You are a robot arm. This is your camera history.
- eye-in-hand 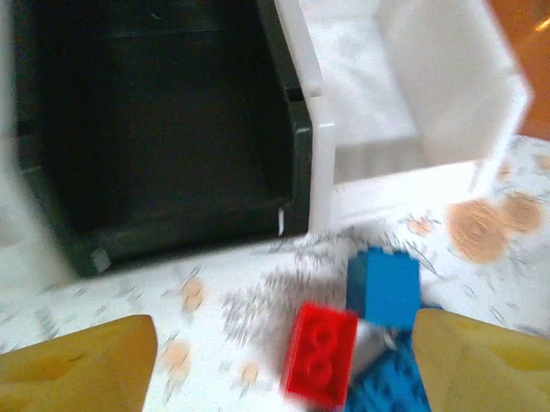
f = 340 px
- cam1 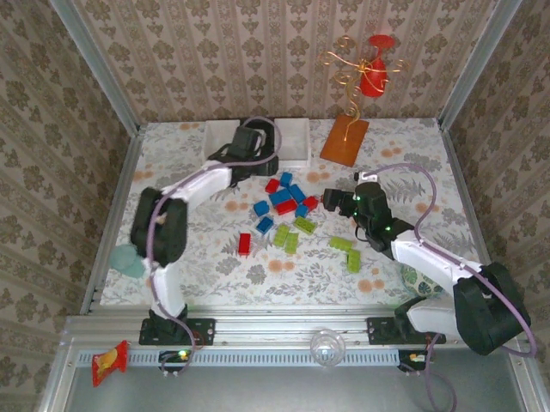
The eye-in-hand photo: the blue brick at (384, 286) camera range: 18.1 cm
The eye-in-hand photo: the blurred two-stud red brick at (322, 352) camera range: 17.8 cm
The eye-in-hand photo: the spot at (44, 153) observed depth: 13.5 cm
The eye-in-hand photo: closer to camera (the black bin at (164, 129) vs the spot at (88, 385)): the spot at (88, 385)
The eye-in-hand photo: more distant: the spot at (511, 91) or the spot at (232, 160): the spot at (232, 160)
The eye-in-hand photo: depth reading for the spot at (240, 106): 22.9 cm
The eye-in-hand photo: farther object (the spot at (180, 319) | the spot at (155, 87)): the spot at (155, 87)
